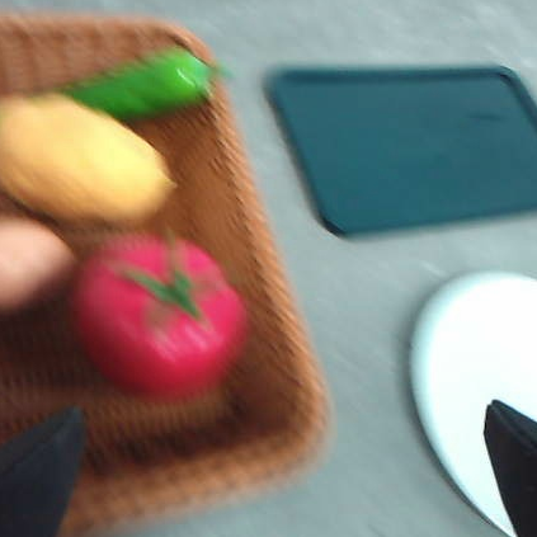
distance from camera to the yellow fruit near (75, 160) = 31 centimetres
object width the tomato near (160, 314) = 8 centimetres
the tomato near (160, 314) distance from lens = 27 centimetres
real distance the pale pink fruit near (1, 263) to the tomato near (160, 314) = 9 centimetres
